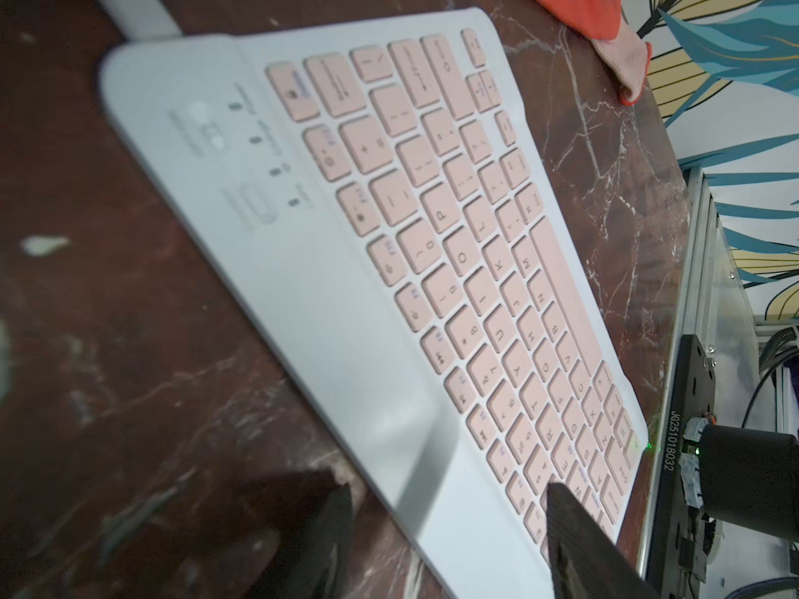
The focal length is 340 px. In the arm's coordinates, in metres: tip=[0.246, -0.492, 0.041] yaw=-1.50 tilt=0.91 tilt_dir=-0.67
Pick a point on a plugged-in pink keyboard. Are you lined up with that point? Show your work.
Plugged-in pink keyboard: pixel (439, 200)
Where the gripper would land if it went straight down: (404, 478)
Gap right in the image ≈ 0.009 m
Gap up in the image ≈ 0.090 m
Image right, in the arm's axes = (cos(yaw), sin(yaw)) = (cos(-1.50), sin(-1.50)) = (0.071, -0.997)
Image up, in the arm's axes = (-sin(yaw), cos(yaw)) = (0.997, 0.071)
Move = gap right * image right + gap up * image up = 0.009 * (0.071, -0.997) + 0.090 * (0.997, 0.071) = (0.090, -0.003) m
New position = tip + move = (0.246, -0.492) + (0.090, -0.003) = (0.336, -0.495) m
Length of the move = sqrt(0.090^2 + (-0.003)^2) = 0.090 m
Lined up (within 0.02 m)? 0.090 >= 0.02, so no
